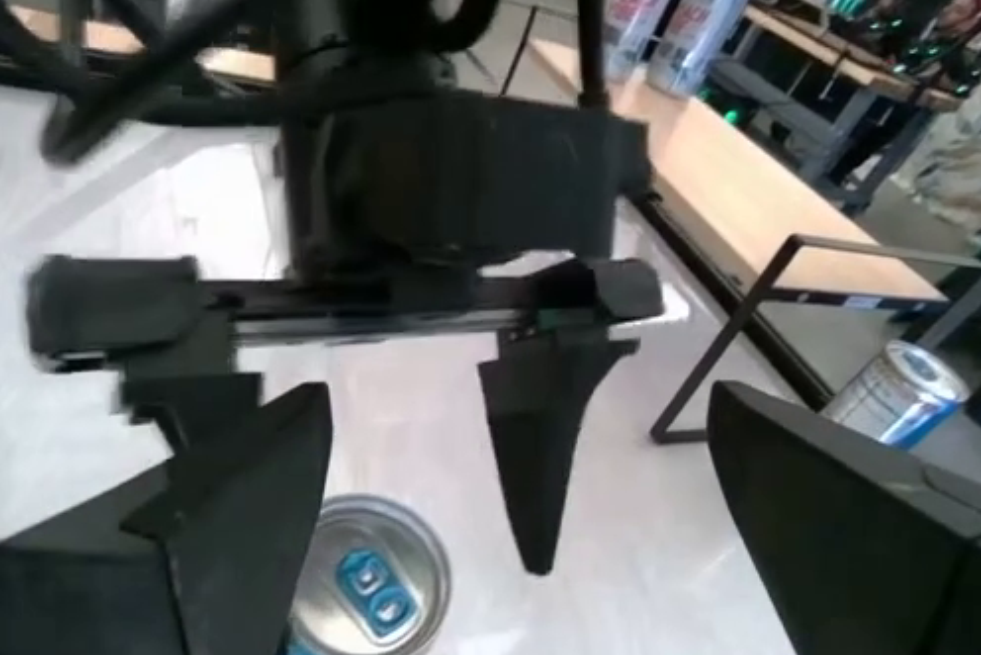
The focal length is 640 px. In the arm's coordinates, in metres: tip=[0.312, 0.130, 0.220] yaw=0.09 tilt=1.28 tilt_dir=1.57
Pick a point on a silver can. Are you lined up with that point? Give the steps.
Silver can: at (372, 592)
Spot straight below the gripper: (416, 642)
Gap right in the image ~ -0.012 m
Gap up in the image ~ 0.009 m
Image right, in the arm's axes = (cos(yaw), sin(yaw)) = (cos(0.09), sin(0.09)) = (0.996, 0.090)
Image up, in the arm's axes = (-sin(yaw), cos(yaw)) = (-0.090, 0.996)
Move = gap right * image right + gap up * image up = -0.012 * (0.996, 0.090) + 0.009 * (-0.090, 0.996) = (-0.013, 0.008) m
Target = tip + move = (0.312, 0.130) + (-0.013, 0.008) = (0.299, 0.138) m
Length of the move = sqrt((-0.013)**2 + 0.008**2) = 0.015 m
Lined up (within 0.02 m)? 0.015 < 0.02, so yes
